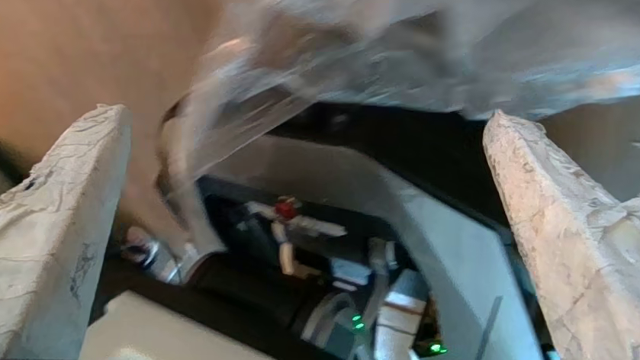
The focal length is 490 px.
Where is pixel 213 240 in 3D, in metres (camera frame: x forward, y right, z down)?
(0.694, -0.153, 0.086)

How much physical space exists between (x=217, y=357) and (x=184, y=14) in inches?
21.92

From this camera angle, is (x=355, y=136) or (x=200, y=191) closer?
(x=355, y=136)

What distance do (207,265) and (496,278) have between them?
11.78 inches

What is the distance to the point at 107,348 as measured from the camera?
0.418 meters

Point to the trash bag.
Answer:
(388, 34)

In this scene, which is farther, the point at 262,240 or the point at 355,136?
the point at 262,240

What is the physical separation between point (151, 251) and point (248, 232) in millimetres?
1104

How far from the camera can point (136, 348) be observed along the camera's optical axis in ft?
1.370

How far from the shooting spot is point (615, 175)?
667 millimetres

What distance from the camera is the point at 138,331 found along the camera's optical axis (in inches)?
17.09

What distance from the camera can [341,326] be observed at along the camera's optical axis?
0.529 meters

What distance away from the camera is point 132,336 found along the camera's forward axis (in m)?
0.429

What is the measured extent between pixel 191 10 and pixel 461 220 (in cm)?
53.4

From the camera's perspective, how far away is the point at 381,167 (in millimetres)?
422

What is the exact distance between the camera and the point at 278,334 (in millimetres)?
430

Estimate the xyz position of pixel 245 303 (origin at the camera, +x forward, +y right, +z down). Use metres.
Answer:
(0.500, -0.077, 0.126)

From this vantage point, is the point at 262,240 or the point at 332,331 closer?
the point at 332,331
